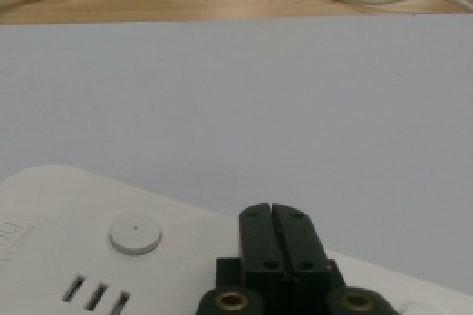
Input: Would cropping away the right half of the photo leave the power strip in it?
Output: yes
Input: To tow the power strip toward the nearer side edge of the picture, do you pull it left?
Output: yes
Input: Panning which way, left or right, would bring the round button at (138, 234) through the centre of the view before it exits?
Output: left
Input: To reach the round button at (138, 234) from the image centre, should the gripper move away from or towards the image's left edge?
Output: towards
